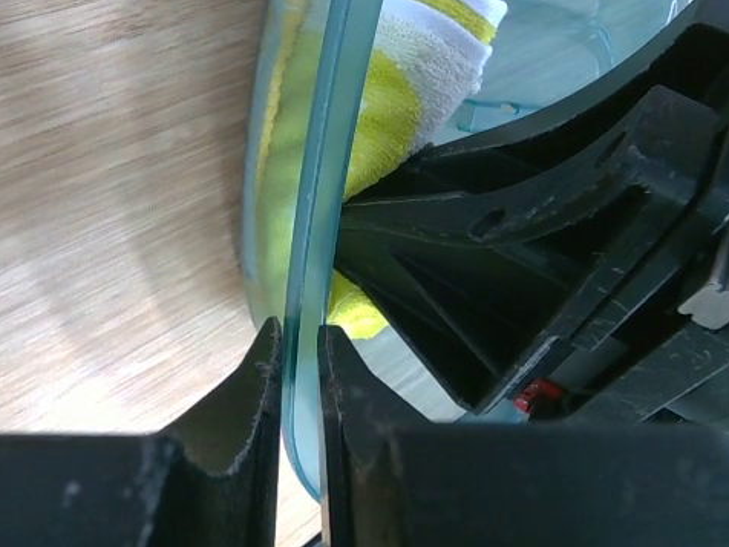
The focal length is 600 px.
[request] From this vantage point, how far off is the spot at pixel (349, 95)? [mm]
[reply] 117 mm, roughly.
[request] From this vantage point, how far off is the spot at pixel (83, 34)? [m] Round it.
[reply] I'd estimate 0.15 m.
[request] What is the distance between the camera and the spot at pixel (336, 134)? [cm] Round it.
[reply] Roughly 12 cm.
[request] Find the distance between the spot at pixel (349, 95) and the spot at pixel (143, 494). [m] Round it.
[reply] The distance is about 0.10 m.
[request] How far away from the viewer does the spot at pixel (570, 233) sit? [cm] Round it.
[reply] Estimated at 12 cm.
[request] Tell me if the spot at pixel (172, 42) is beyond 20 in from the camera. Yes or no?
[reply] no
